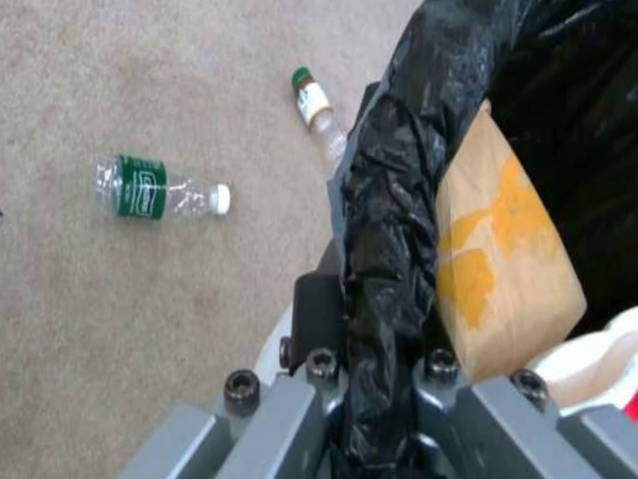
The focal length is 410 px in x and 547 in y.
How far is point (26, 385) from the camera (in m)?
0.41
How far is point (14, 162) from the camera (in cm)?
49.6
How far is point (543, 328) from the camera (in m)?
0.14
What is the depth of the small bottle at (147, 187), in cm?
51.8
